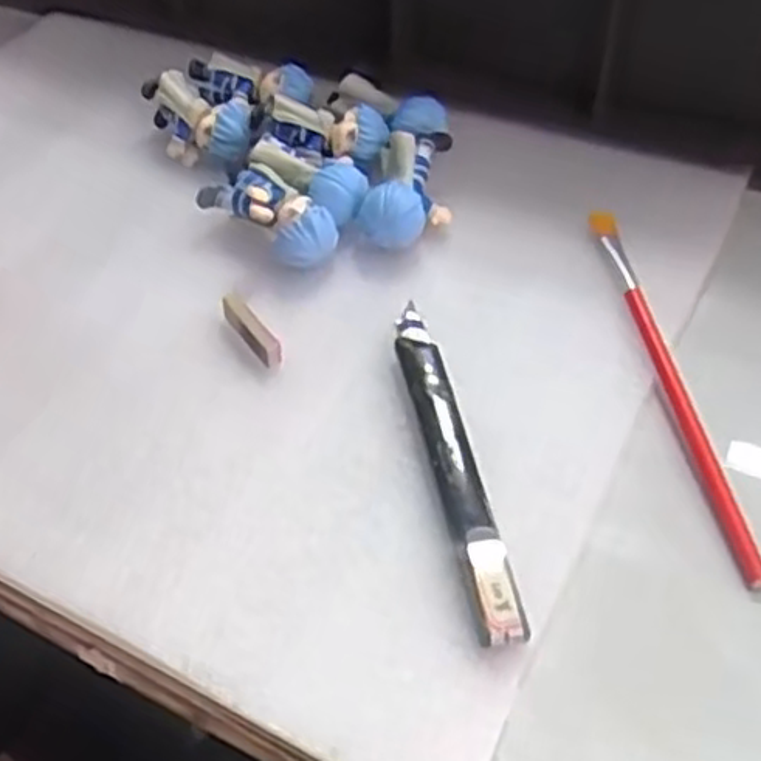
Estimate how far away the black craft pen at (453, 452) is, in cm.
32.5
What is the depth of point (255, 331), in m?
0.371
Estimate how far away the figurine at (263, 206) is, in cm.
40.7
